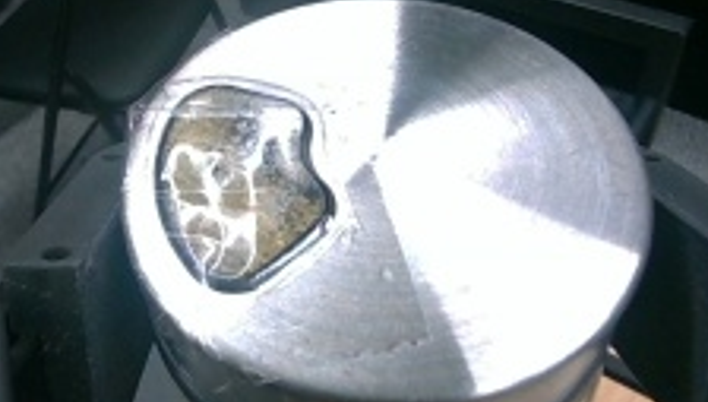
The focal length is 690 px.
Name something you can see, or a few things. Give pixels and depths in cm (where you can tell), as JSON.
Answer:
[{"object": "clear window", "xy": [248, 182]}, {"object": "brushed metal lid", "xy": [434, 213], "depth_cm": 7.7}]

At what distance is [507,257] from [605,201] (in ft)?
0.04

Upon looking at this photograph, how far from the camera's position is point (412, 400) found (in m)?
0.07

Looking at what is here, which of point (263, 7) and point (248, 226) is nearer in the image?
point (248, 226)

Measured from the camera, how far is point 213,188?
7.8 cm

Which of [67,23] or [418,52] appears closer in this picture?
[418,52]

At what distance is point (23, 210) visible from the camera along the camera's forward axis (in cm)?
145.0

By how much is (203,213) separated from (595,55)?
31.8cm

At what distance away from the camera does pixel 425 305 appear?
7.1cm

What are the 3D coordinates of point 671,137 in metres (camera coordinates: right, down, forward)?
(0.648, -0.132, 1.436)

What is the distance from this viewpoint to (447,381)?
67mm

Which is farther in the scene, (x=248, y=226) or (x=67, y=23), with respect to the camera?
(x=67, y=23)

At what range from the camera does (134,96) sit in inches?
40.74

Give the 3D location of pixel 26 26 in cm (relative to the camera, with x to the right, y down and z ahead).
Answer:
(-57.7, -30.5, 115.2)

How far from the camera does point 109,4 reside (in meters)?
1.18

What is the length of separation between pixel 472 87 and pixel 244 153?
0.03 meters

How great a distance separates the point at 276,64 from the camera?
0.291 ft
